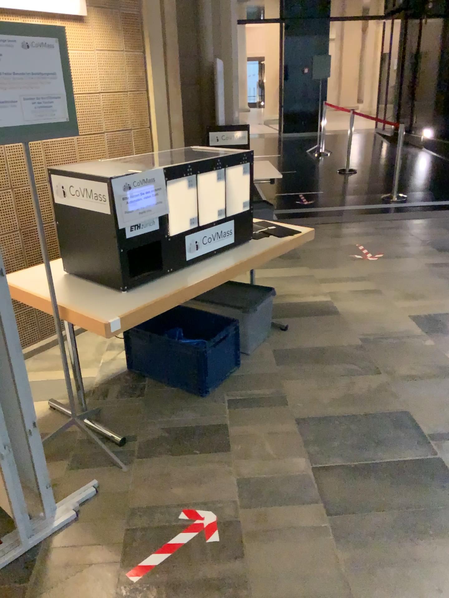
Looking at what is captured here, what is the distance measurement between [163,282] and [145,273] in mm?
103

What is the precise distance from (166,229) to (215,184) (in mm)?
409

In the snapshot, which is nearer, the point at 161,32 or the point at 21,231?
the point at 21,231

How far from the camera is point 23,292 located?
236 centimetres

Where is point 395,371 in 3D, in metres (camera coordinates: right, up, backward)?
(1.01, -0.46, -2.91)

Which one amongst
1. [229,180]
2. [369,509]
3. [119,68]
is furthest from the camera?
[119,68]

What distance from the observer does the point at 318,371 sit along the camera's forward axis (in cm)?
295

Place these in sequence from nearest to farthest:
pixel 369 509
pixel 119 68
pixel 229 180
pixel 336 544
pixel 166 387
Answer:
pixel 336 544, pixel 369 509, pixel 229 180, pixel 166 387, pixel 119 68

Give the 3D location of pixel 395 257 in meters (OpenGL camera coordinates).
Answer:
(1.67, 0.35, -4.84)

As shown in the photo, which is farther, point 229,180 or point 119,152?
point 119,152

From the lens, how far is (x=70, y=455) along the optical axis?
7.55 ft

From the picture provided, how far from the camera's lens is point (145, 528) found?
193 centimetres

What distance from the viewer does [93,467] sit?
2236mm

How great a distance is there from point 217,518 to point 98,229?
132cm

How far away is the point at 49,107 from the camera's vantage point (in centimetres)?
187

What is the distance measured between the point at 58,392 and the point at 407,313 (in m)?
2.46

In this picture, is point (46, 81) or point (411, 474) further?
point (411, 474)

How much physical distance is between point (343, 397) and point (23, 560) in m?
1.69

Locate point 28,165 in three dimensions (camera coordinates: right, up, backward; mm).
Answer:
(-1148, 745, -2916)

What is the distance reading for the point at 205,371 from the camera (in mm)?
2725

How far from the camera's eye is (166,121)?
3.81 metres

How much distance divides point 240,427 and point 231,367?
0.52 m

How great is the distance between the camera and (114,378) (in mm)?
2967
